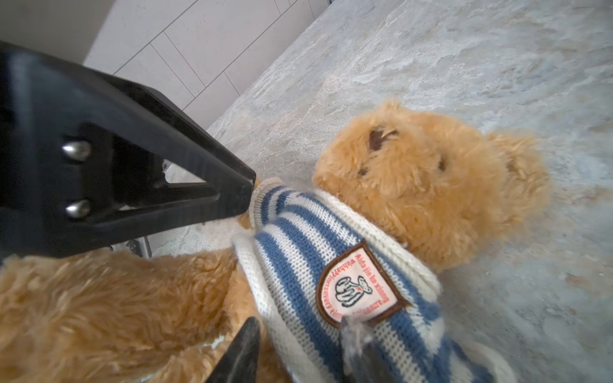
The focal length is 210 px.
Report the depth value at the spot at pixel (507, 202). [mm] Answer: 118 mm
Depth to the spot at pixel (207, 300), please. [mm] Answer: 124 mm
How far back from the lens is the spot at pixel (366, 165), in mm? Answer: 124 mm
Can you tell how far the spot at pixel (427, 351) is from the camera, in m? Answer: 0.089 m
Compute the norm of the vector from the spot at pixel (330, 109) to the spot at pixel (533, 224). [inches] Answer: 10.2 in
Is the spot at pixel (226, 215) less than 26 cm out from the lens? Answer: yes
